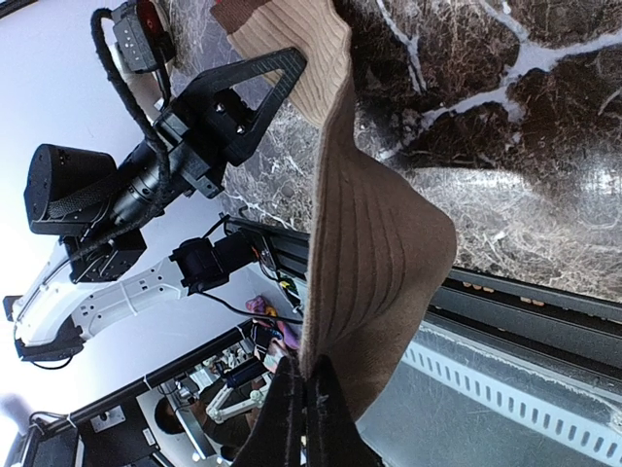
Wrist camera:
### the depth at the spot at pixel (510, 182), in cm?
13.9

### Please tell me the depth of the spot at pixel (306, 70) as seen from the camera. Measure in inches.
8.0

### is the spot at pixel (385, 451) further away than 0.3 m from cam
yes

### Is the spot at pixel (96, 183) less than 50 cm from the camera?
yes

